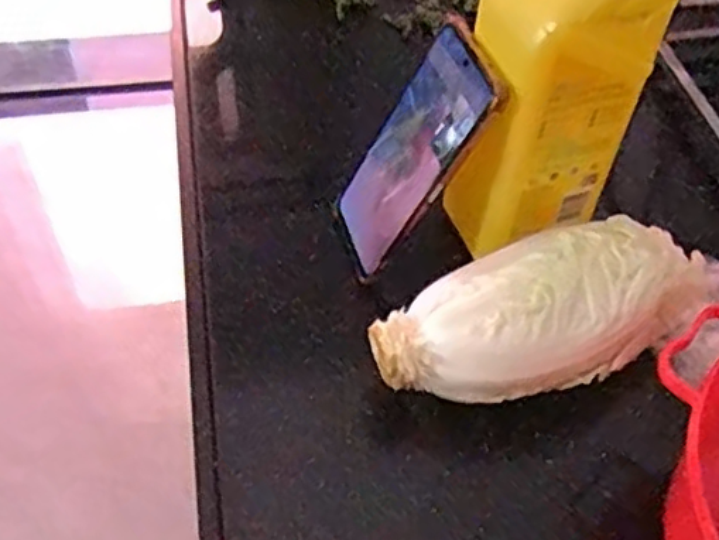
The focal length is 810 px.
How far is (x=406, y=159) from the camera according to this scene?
50.8cm

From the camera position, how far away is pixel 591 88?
0.44m

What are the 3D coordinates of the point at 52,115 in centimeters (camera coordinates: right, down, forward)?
(-71.5, -36.1, 188.5)

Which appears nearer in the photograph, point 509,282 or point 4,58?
point 509,282

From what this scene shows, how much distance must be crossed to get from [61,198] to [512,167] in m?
1.68

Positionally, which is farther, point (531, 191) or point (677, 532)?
point (531, 191)

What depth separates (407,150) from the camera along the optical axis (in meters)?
0.51

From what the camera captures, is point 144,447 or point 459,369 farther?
point 144,447

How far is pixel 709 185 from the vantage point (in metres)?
0.69

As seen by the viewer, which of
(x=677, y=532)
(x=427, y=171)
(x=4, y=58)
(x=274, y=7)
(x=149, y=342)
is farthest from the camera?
(x=4, y=58)

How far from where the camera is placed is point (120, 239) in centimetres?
203.5

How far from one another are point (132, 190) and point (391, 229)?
1.63 m

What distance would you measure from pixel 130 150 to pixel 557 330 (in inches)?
67.79

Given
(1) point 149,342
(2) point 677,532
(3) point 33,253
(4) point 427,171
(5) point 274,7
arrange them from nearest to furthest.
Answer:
(2) point 677,532 < (4) point 427,171 < (5) point 274,7 < (1) point 149,342 < (3) point 33,253

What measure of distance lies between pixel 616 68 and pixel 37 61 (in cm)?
202.8

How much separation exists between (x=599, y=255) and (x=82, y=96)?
5.779 feet

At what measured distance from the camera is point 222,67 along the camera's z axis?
81.9 centimetres

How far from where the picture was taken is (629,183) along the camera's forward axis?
736 millimetres

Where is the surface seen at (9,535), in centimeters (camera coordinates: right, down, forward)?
(-51.7, 39.1, 119.2)

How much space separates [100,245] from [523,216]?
1680 mm

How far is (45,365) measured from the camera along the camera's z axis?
1.50m

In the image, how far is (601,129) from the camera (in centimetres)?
47.6

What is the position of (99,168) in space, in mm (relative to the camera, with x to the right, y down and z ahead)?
(-635, -247, 1979)
